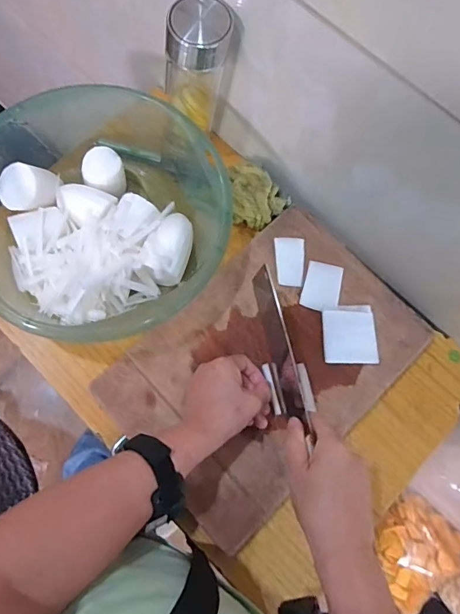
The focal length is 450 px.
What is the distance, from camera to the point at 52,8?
70.1 centimetres

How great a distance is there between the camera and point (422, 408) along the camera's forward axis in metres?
0.60

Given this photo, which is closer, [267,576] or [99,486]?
[99,486]

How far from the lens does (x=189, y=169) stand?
544 millimetres

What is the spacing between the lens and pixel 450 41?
0.34 m

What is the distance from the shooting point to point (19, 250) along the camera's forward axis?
501 millimetres

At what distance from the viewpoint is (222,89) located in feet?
1.81

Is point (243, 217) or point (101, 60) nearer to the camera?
point (243, 217)

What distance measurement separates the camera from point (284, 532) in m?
0.53

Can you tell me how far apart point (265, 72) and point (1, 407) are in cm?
108.3

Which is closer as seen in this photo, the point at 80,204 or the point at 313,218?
the point at 80,204

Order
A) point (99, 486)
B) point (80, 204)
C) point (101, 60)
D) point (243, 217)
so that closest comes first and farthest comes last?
point (99, 486), point (80, 204), point (243, 217), point (101, 60)

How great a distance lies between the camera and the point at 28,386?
3.854 feet

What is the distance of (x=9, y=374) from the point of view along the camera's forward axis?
3.838 feet

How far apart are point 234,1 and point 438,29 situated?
0.676 ft

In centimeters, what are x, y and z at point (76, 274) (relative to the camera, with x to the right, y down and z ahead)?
(-17.4, -3.7, 47.9)

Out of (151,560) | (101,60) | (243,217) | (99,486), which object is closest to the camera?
(99,486)

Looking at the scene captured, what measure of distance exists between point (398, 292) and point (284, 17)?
36.2cm

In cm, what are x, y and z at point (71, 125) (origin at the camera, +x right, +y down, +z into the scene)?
(-21.2, -24.0, 55.5)

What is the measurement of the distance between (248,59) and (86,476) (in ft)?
1.47

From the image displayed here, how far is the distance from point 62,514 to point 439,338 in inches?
19.80

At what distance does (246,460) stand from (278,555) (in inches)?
4.29

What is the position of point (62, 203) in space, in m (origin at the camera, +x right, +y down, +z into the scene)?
(-0.209, -0.128, 0.520)
